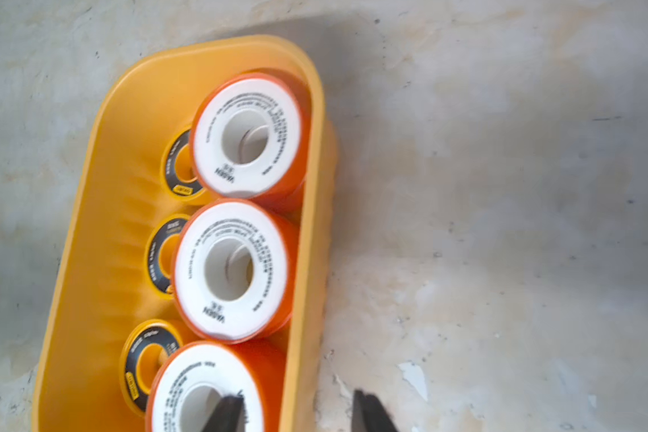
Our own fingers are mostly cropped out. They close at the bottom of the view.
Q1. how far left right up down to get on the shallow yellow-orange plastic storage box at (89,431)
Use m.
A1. 0.117 left, 0.130 down

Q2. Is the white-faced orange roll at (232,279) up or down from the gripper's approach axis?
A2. down

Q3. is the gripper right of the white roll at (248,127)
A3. Yes

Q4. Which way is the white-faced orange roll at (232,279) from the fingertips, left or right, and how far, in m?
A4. 0.029 left

